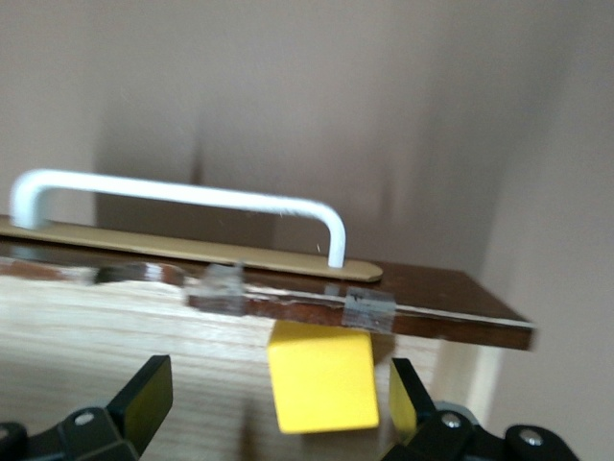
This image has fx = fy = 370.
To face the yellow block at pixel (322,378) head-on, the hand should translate 0.018 metres to the right and 0.020 metres down.
